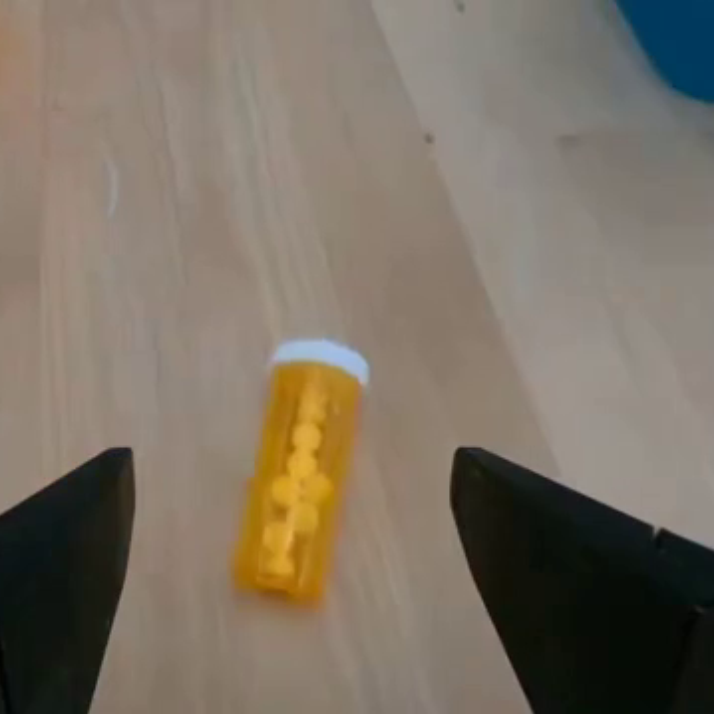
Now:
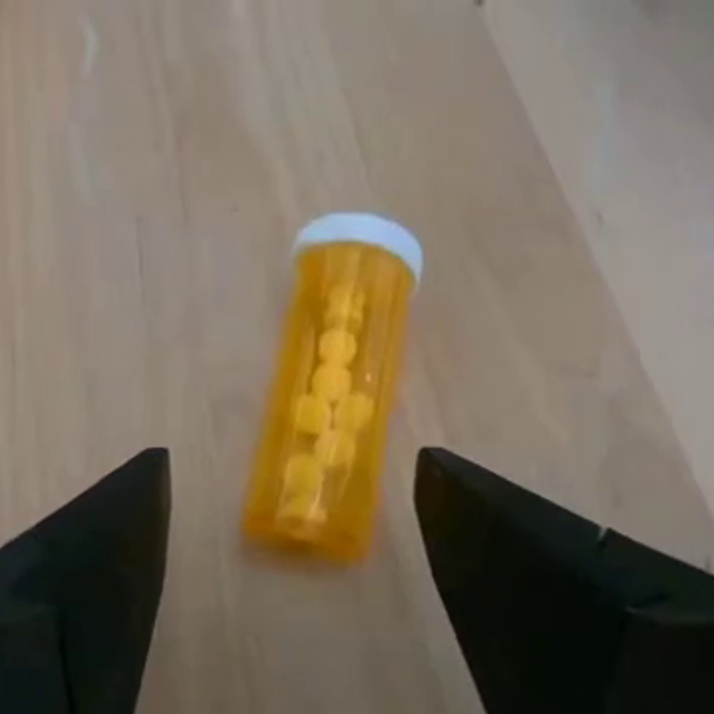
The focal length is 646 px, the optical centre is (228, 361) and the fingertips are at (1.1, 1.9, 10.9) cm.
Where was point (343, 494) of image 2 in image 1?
[309, 553]
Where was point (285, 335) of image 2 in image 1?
[267, 427]
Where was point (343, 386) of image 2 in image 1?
[309, 468]
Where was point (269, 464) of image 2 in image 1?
[251, 529]
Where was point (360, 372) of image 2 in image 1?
[323, 457]
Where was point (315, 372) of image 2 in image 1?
[288, 458]
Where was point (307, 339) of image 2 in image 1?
[281, 432]
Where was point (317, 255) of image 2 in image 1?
[287, 371]
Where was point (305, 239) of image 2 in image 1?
[279, 357]
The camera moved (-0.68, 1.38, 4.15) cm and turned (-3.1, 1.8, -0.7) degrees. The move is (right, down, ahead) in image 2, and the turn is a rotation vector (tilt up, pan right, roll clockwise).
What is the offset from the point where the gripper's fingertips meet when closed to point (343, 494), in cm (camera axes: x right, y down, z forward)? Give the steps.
In image 1: (309, 553)
Lens distortion: small
Without the rotation = (309, 553) rotated by (3.1, -1.8, 0.7) degrees = (285, 516)
Disparity in x = 285 - 343 = -58 px
Pixels from centre = 285 - 228 = 57 px
Depth = (focal length * move right - pixels from centre * move ahead) / disparity = (646 * (-0.68) - 57 * 4.15) / (-58) = (-439.28 - 236.55) / (-58) = -675.83 / (-58) = 11.7 cm
Right of the camera = (x - centre x) * depth / focal length = (343 - 228) * 11.7 / 646 = 2.1 cm
Down from the camera = (y - centre y) * depth / focal length = (494 - 361) * 11.7 / 646 = 2.4 cm
From the fingertips = (right, down, depth) - fingertips = (2.1, 2.4, 11.7) - (1.1, 1.9, 10.9) = (1.0, 0.5, 0.8) cm
Between the fingers? maybe
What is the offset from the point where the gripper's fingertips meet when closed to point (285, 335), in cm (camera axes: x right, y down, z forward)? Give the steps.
In image 1: (267, 427)
Lens distortion: small
Without the rotation = (267, 427) rotated by (3.1, -1.8, 0.7) degrees = (246, 392)
Disparity in y = 392 - 335 = 57 px
Pixels from centre = 392 - 361 = 31 px
Depth = (focal length * move down - pixels from centre * move ahead) / disparity = (646 * 1.38 - 31 * 4.15) / 57 = (891.48 - 128.65) / 57 = 762.83 / 57 = 13.4 cm
Right of the camera = (x - centre x) * depth / focal length = (285 - 228) * 13.4 / 646 = 1.2 cm
Down from the camera = (y - centre y) * depth / focal length = (335 - 361) * 13.4 / 646 = -0.5 cm
From the fingertips = (right, down, depth) - fingertips = (1.2, -0.5, 13.4) - (1.1, 1.9, 10.9) = (0.1, -2.4, 2.5) cm
Between the fingers? no
